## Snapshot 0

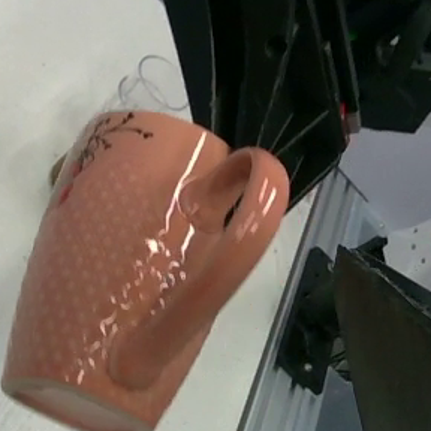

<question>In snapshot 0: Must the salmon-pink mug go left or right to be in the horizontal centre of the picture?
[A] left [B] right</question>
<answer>[B]</answer>
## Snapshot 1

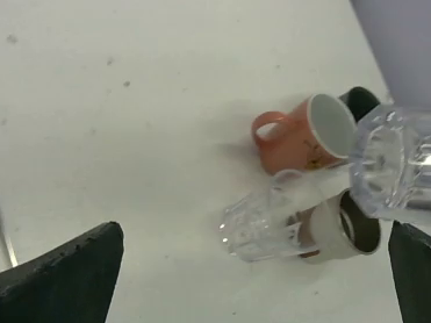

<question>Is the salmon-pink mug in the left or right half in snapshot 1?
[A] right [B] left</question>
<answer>[A]</answer>
